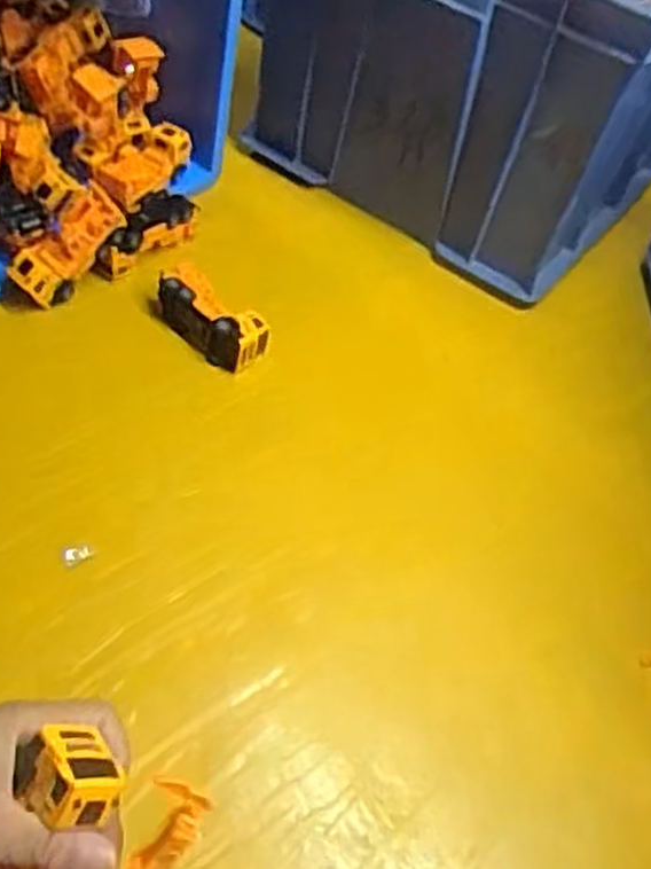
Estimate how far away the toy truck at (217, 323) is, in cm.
73.9
